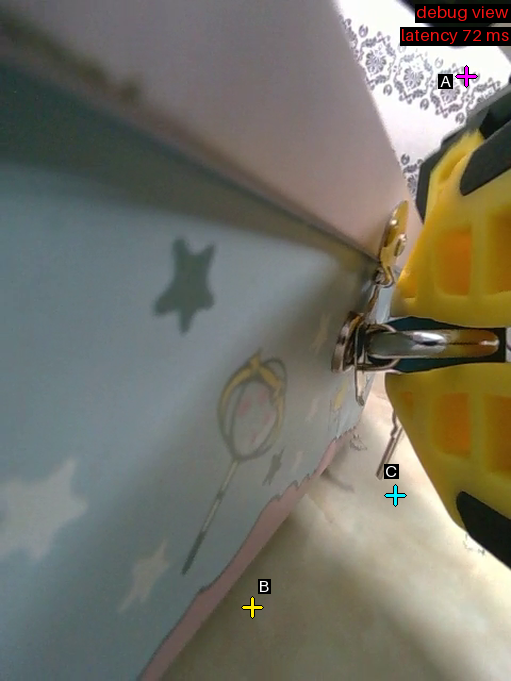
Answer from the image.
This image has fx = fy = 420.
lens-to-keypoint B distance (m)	0.077
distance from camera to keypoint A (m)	0.573
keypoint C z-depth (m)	0.132
